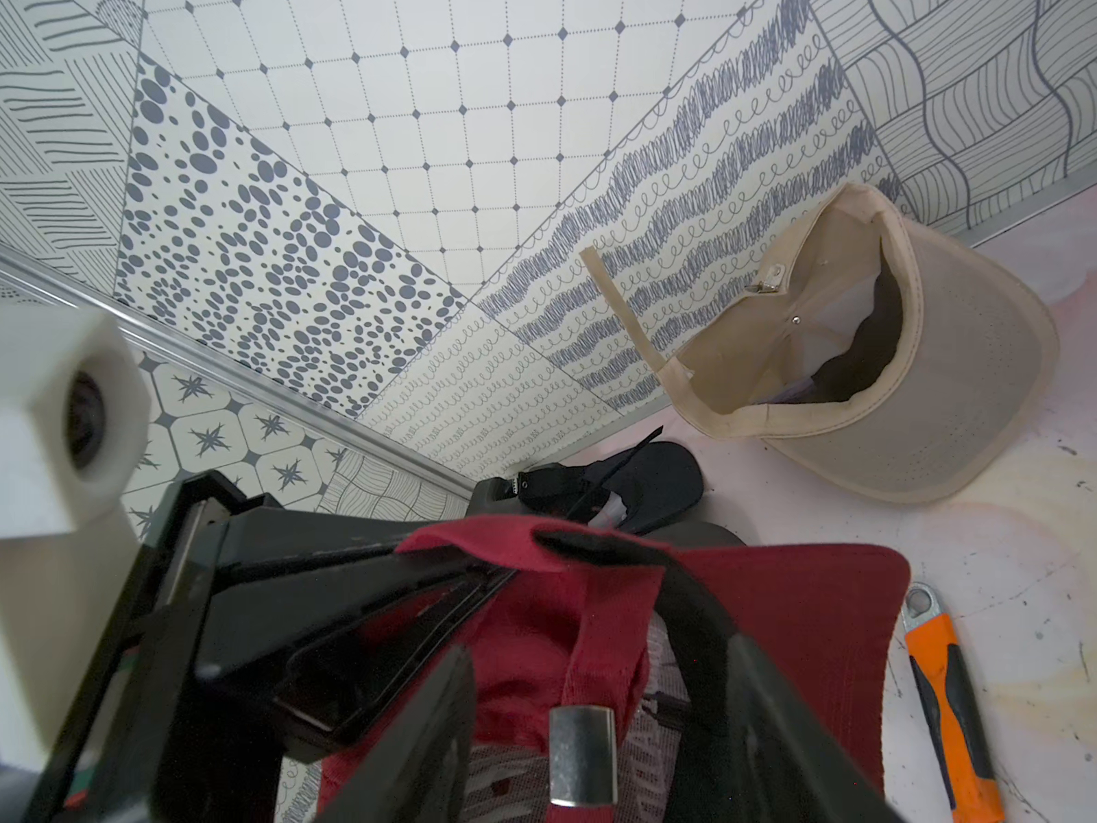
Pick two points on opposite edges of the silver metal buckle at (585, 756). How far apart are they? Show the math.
Physical span ≈ 1.8 cm
Edge pixels: (549, 756), (616, 756)
Span in the image = 616 - 549 = 67 px
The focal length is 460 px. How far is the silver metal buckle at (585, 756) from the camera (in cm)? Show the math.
Distance = focal length × physical span / span in the image = 460 × 1.8 / 67 = 12.4 cm
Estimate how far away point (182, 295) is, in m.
0.615
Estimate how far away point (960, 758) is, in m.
0.252
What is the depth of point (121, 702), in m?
0.103
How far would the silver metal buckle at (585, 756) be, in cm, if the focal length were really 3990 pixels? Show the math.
Distance = focal length × physical span / span in the image = 3990 × 1.8 / 67 = 107.2 cm
